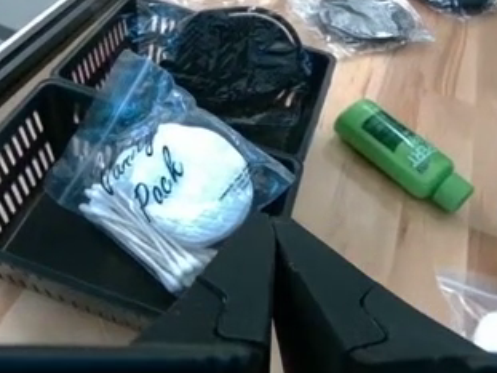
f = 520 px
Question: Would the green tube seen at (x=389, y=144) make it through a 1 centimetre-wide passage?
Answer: nope

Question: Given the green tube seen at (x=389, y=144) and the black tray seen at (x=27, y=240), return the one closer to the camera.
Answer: the black tray

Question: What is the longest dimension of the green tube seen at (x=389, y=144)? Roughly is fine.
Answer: 10 centimetres

